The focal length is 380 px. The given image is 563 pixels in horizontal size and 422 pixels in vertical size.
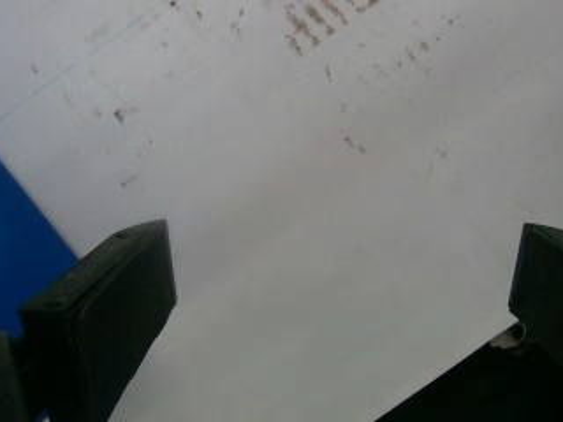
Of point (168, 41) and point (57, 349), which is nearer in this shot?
point (57, 349)

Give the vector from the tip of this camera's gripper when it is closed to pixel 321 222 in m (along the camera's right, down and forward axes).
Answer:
(0.009, 0.000, 0.130)

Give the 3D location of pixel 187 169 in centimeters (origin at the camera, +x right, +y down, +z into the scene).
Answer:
(-5.9, -2.6, 24.3)

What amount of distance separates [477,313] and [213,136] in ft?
0.674

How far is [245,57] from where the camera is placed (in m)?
0.237

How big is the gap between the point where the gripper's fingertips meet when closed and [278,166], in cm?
13.4

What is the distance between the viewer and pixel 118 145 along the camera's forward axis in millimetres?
243

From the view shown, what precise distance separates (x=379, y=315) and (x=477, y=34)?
19.0 cm

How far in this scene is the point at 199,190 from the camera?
0.799 feet

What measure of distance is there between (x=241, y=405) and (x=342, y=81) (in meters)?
0.219

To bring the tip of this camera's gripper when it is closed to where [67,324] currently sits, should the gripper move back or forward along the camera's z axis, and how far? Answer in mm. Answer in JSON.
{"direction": "back", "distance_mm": 51}

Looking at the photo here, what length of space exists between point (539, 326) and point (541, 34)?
0.753 feet

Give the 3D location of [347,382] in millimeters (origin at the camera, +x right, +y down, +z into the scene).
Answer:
(44, 113, 249)

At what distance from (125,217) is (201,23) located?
0.129 meters

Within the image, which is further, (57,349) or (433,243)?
(433,243)

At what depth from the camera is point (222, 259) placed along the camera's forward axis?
24.6 centimetres

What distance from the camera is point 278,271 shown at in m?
0.245

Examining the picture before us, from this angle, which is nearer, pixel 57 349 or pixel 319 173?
pixel 57 349

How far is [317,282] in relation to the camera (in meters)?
0.245

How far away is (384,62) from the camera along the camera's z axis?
235 millimetres

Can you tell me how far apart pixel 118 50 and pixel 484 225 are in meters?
0.255

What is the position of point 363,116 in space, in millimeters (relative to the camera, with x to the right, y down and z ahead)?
(52, -59, 237)

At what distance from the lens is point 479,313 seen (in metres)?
0.243

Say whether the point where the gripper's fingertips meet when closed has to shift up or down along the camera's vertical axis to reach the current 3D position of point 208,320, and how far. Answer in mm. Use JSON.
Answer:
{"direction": "down", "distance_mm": 63}

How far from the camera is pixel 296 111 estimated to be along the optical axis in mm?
238
